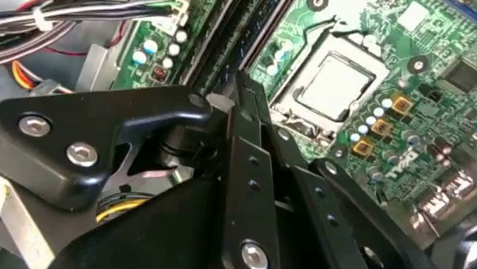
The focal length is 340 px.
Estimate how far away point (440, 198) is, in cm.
24.6
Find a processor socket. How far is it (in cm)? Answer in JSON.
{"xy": [330, 82], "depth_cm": 20.2}
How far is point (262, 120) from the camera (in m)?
0.136
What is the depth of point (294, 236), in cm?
8.5
